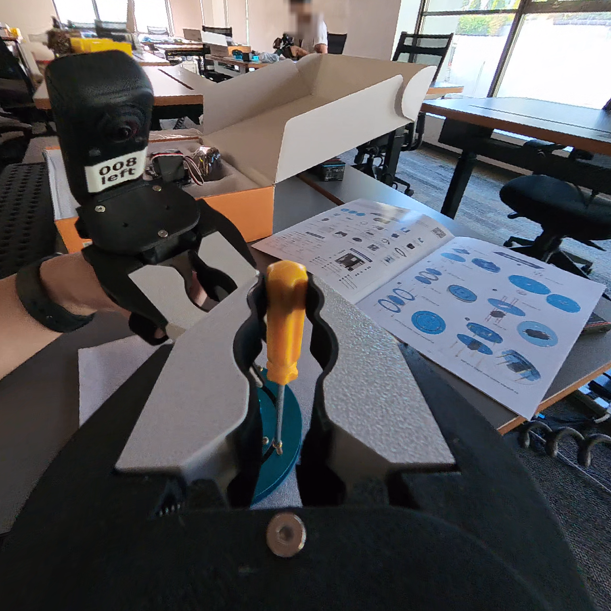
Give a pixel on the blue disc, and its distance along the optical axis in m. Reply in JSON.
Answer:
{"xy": [279, 466], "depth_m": 0.223}

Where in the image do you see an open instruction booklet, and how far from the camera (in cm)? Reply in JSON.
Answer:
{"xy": [470, 310], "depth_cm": 41.7}

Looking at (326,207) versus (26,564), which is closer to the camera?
(26,564)

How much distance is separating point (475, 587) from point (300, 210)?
0.632 metres

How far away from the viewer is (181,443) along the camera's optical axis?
0.067 metres

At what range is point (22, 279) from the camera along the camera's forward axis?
0.249 meters

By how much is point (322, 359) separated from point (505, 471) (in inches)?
2.21

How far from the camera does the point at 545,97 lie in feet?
9.681

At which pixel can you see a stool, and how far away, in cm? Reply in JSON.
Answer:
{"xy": [575, 206], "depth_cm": 138.4}

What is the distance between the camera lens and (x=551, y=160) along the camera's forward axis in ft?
3.765

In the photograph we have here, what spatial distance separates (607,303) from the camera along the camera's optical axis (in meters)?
0.462

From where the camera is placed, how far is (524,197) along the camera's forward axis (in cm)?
147.6

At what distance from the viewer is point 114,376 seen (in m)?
0.301

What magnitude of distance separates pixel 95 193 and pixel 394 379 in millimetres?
215

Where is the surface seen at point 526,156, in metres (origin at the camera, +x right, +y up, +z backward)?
(0.786, 0.534, -1.206)

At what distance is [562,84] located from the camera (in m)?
2.836

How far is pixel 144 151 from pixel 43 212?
1.524ft

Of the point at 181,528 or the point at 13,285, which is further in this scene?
the point at 13,285

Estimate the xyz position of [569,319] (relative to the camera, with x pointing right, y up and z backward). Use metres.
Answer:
(0.317, -0.016, -0.407)

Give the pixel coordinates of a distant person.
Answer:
[306, 30]

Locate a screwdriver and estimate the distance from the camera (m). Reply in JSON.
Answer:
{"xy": [285, 323], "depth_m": 0.139}

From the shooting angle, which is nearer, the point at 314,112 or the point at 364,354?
the point at 364,354
